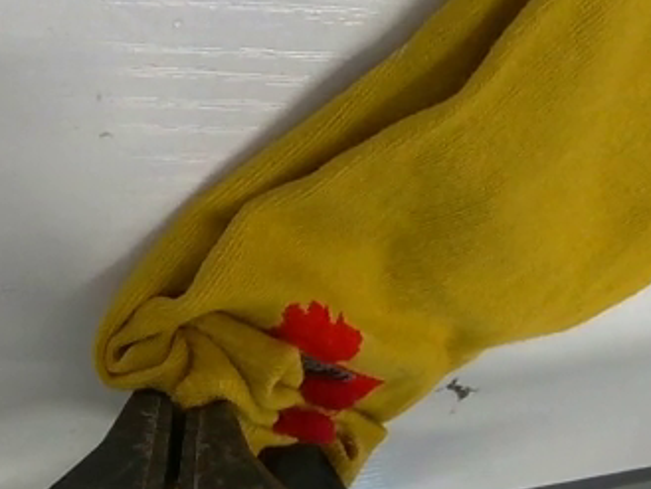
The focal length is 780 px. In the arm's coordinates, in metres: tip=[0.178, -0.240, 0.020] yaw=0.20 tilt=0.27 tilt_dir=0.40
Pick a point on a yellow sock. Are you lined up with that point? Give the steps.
Yellow sock: at (638, 58)
Spot straight below the gripper: (171, 352)
Gap right in the picture ≈ 0.076 m
Gap up in the picture ≈ 0.058 m
Picture right, in the arm's axes = (cos(yaw), sin(yaw)) = (cos(0.20), sin(0.20)) = (0.980, 0.199)
Picture up, in the arm's axes = (-sin(yaw), cos(yaw)) = (-0.199, 0.980)
Move = gap right * picture right + gap up * picture up = 0.076 * (0.980, 0.199) + 0.058 * (-0.199, 0.980) = (0.063, 0.072) m
Target = tip + move = (0.178, -0.240) + (0.063, 0.072) = (0.241, -0.168) m
Distance to move = sqrt(0.063^2 + 0.072^2) = 0.096 m
Lined up (within 0.02 m)? 0.096 >= 0.02, so no
